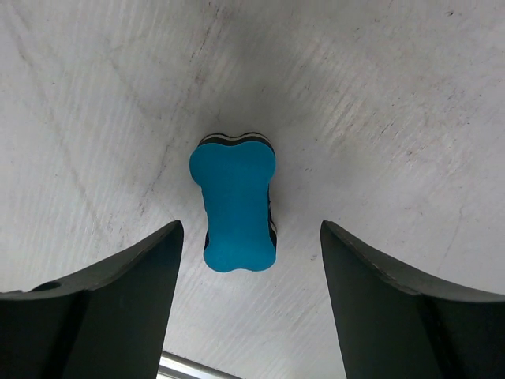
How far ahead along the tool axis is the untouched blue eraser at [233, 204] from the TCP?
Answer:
Roughly 0.010 m.
